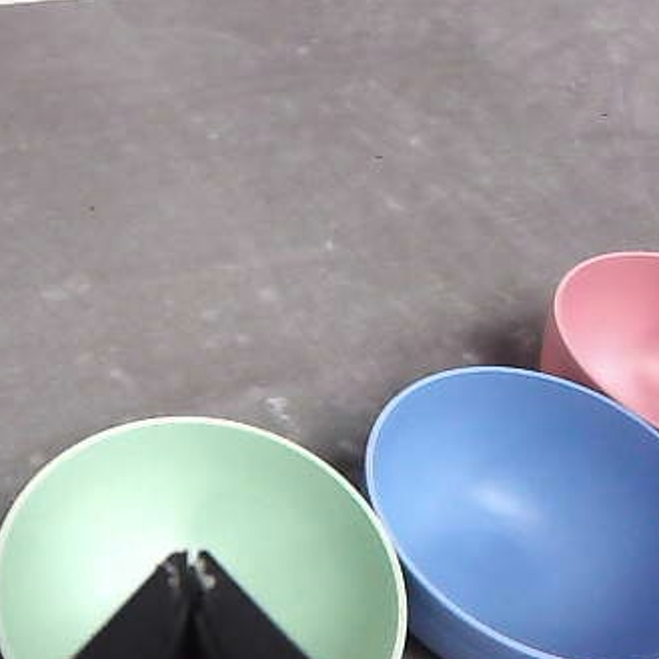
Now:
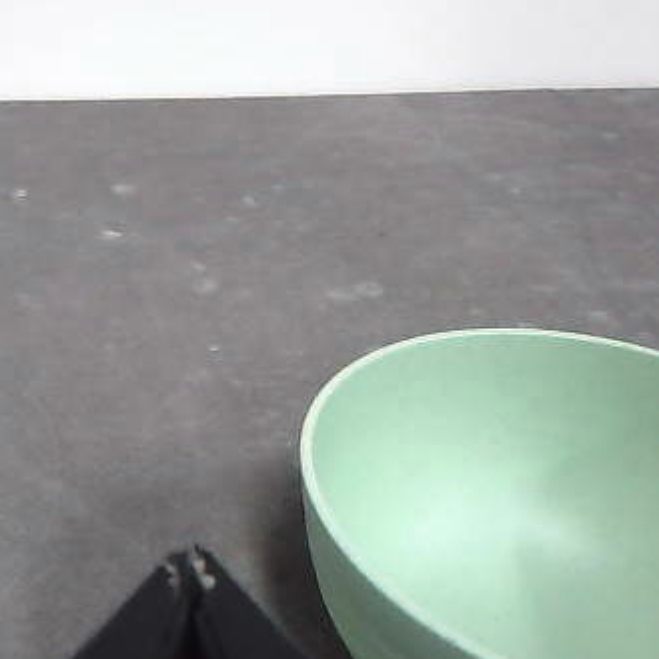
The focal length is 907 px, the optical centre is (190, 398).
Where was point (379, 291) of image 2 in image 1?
[87, 285]
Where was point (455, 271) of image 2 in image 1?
[154, 251]
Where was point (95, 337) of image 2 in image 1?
out of view
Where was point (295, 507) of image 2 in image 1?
hidden
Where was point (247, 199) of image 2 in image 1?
out of view
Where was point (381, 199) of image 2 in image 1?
[92, 158]
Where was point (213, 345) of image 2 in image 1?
out of view
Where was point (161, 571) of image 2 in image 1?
on the gripper
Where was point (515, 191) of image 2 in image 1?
[213, 137]
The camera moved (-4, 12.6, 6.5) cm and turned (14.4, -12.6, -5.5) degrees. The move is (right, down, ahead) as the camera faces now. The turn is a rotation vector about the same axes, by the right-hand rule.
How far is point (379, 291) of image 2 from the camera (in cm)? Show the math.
In image 1: (87, 285)
Lens distortion: small
Without the rotation = (87, 285) rotated by (-14.4, 12.6, 5.5) degrees = (288, 515)
Disparity in y = 515 - 291 = 224 px
Pixels from centre = 515 - 398 = 117 px
Depth = (focal length * move down - pixels from centre * move ahead) / disparity = (907 * 12.6 - 117 * 6.5) / 224 = (11428.2 - 760.5) / 224 = 10667.7 / 224 = 47.6 cm
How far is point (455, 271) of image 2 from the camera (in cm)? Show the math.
In image 1: (154, 251)
Lens distortion: small
Without the rotation = (154, 251) rotated by (-14.4, 12.6, 5.5) degrees = (359, 487)
Disparity in y = 487 - 271 = 216 px
Pixels from centre = 487 - 398 = 89 px
Depth = (focal length * move down - pixels from centre * move ahead) / disparity = (907 * 12.6 - 89 * 6.5) / 216 = (11428.2 - 578.5) / 216 = 10849.7 / 216 = 50.2 cm
